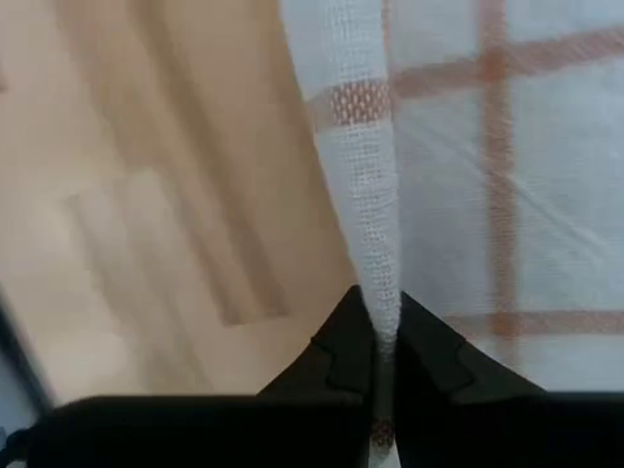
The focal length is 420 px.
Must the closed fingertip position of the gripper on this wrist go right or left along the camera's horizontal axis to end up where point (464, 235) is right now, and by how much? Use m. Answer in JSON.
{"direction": "right", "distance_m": 0.021}

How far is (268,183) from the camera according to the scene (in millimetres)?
118

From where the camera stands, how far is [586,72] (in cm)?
8.7

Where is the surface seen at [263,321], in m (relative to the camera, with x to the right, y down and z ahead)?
(-0.015, 0.027, 0.132)

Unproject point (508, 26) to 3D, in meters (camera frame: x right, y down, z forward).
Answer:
(0.043, -0.045, 0.089)

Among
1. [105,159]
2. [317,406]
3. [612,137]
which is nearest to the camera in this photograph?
[317,406]

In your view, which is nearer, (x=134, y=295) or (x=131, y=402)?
(x=131, y=402)

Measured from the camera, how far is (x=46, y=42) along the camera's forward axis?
0.130m

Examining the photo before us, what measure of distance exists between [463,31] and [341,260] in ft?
0.208

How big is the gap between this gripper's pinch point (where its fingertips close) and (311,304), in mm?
23

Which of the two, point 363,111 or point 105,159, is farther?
point 105,159

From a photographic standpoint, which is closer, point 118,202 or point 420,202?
point 420,202

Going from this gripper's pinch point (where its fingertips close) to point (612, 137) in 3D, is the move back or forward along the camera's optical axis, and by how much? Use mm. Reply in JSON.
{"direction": "back", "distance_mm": 20}

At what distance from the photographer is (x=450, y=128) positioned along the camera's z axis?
9.9 centimetres

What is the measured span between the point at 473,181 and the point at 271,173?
53mm

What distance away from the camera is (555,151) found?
9.3cm

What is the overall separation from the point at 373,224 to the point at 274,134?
1.55 inches

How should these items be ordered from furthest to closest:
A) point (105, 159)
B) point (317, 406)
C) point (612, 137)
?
point (105, 159)
point (612, 137)
point (317, 406)

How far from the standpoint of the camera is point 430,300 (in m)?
0.112

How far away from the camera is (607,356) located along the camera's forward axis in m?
0.101

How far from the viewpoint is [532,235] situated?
0.099 metres

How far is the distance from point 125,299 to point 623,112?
153 mm

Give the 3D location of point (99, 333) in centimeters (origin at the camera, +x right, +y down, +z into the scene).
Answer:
(-7.7, 3.6, 15.8)

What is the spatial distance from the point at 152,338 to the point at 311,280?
0.066 metres

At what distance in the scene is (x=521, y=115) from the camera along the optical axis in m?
0.093

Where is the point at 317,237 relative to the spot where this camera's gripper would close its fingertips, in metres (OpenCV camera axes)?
(-0.015, -0.018, 0.009)

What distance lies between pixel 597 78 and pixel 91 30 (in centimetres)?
13.2
